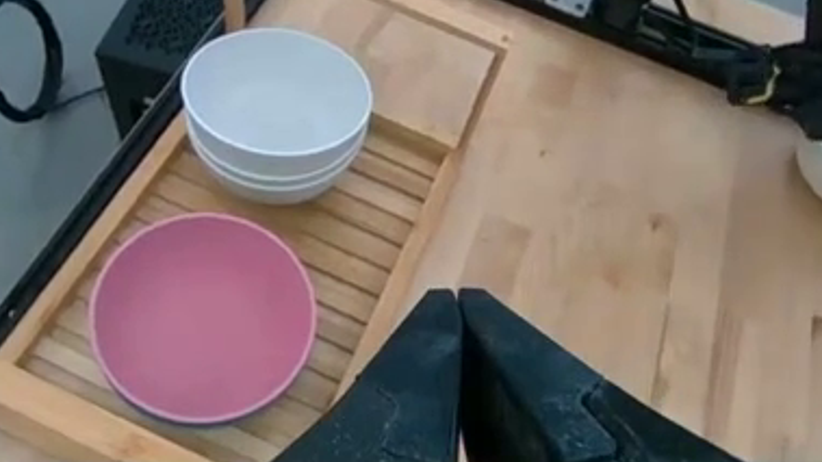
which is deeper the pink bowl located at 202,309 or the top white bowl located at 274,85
the top white bowl
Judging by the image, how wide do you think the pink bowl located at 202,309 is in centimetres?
about 14.9 cm
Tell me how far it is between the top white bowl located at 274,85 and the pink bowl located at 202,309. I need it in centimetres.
about 20.3 cm
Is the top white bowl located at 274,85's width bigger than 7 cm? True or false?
true
